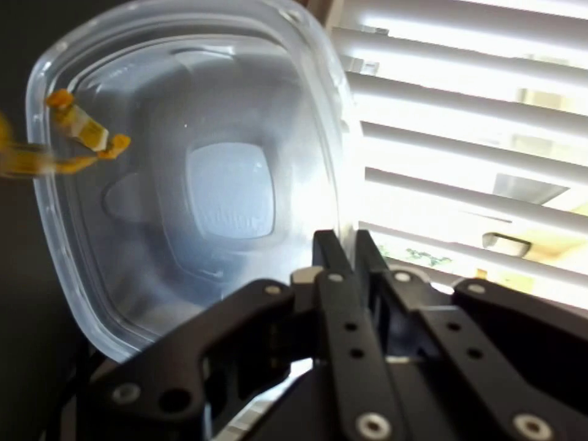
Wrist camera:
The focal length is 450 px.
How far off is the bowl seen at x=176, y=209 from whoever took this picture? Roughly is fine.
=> 23 centimetres.
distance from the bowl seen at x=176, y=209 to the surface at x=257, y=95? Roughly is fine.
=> 7 centimetres.
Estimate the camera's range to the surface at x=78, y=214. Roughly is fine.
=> 21 centimetres.
